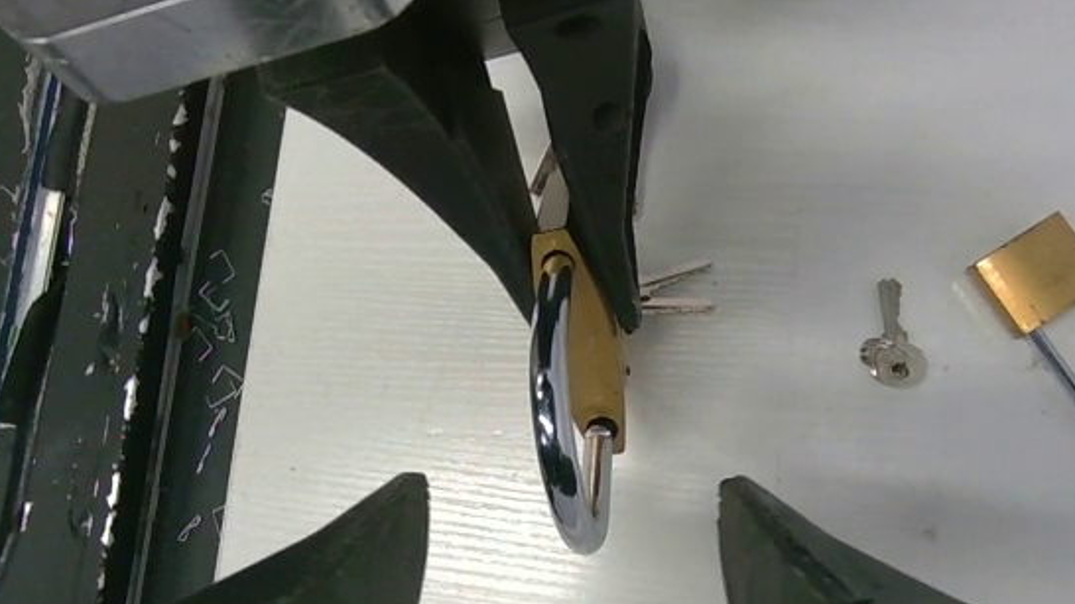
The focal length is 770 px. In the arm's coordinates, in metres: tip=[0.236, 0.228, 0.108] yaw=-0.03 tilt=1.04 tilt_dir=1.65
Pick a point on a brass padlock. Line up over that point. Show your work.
Brass padlock: pixel (1044, 272)
Spot straight below the gripper: (574, 497)
Error right in the picture ≈ 0.123 m
Error up in the picture ≈ 0.066 m
Picture right, in the arm's axes = (cos(yaw), sin(yaw)) = (cos(-0.03), sin(-0.03)) = (1.000, -0.030)
Picture up, in the arm's axes = (-sin(yaw), cos(yaw)) = (0.030, 1.000)
Move = error right × picture right + error up × picture up = 0.123 × (1.000, -0.030) + 0.066 × (0.030, 1.000) = (0.125, 0.062) m
Target = tip + move = (0.236, 0.228) + (0.125, 0.062) = (0.361, 0.290) m
Distance to move = √(0.125² + 0.062²) = 0.140 m
Already lined up (within 0.02 m)? 0.140 ≥ 0.02, so no
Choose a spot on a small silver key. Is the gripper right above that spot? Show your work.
Small silver key: pixel (890, 357)
Spot straight below the gripper: (574, 497)
Error right in the picture ≈ 0.081 m
Error up in the picture ≈ 0.044 m
Picture right, in the arm's axes = (cos(yaw), sin(yaw)) = (cos(-0.03), sin(-0.03)) = (1.000, -0.030)
Picture up, in the arm's axes = (-sin(yaw), cos(yaw)) = (0.030, 1.000)
Move = error right × picture right + error up × picture up = 0.081 × (1.000, -0.030) + 0.044 × (0.030, 1.000) = (0.082, 0.042) m
Target = tip + move = (0.236, 0.228) + (0.082, 0.042) = (0.318, 0.270) m
Distance to move = √(0.082² + 0.042²) = 0.092 m
Lined up (within 0.02 m)? 0.092 ≥ 0.02, so no
